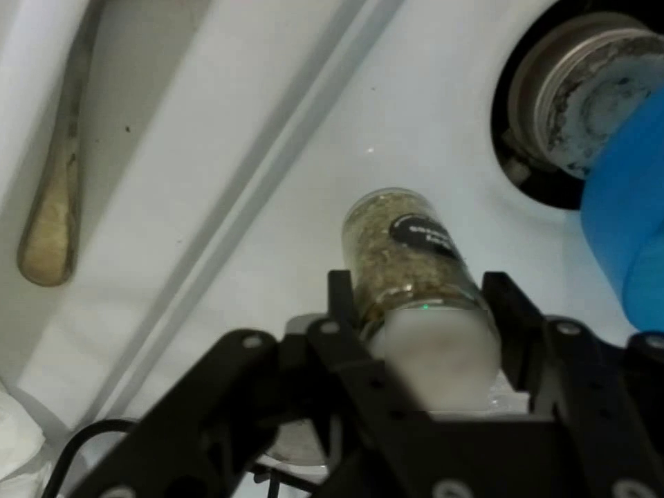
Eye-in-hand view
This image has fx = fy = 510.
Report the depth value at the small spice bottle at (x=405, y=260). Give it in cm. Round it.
around 16 centimetres

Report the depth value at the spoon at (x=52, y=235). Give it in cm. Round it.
around 21 centimetres

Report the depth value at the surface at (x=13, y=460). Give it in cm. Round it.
around 25 centimetres

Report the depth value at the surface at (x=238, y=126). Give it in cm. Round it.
around 20 centimetres

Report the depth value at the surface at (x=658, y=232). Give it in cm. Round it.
around 24 centimetres

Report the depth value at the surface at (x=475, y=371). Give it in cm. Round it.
around 14 centimetres

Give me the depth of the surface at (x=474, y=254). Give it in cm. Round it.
around 26 centimetres

